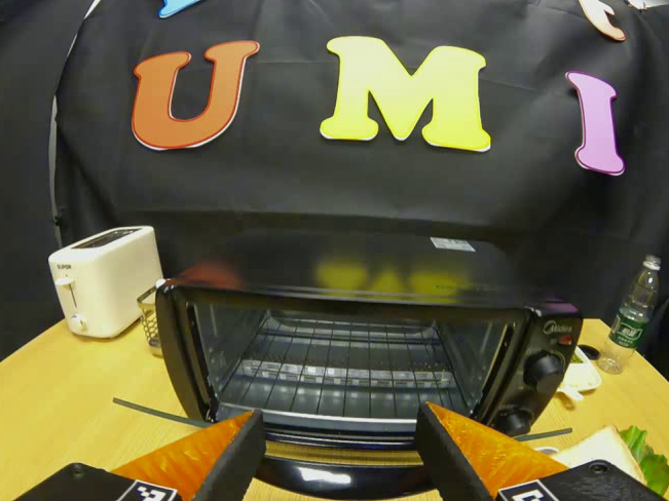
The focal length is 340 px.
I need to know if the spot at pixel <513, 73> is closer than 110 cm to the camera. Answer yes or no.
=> yes
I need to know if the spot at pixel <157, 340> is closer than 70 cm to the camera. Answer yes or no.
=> yes
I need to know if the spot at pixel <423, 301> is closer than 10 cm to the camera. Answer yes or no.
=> no
